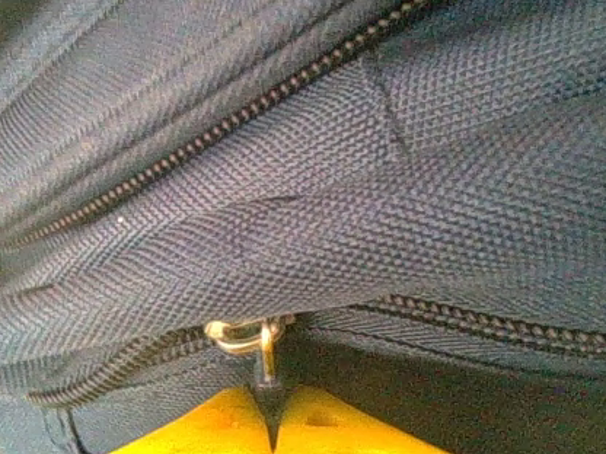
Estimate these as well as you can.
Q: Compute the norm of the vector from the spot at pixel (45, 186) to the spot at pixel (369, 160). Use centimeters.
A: roughly 5.1 cm
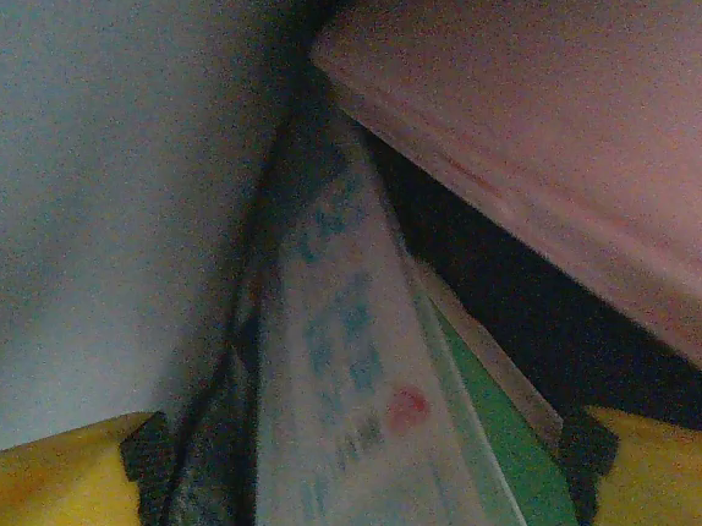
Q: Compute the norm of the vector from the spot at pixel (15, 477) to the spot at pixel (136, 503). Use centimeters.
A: roughly 1.9 cm
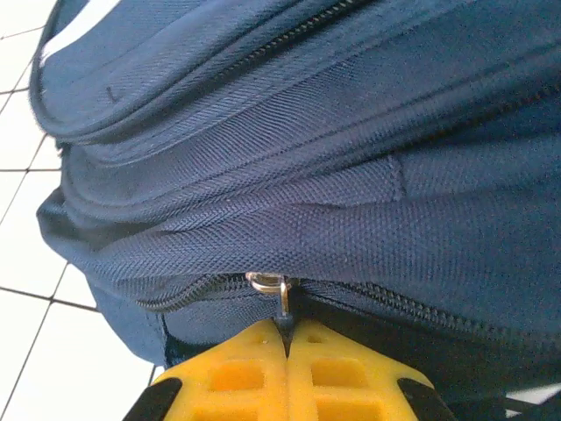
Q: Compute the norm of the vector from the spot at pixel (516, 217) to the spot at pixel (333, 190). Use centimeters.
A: roughly 3.7 cm
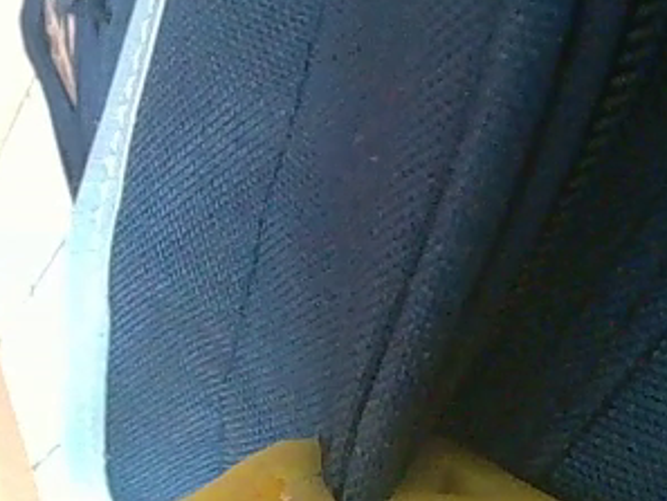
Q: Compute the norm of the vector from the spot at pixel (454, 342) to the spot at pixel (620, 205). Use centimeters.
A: roughly 1.8 cm
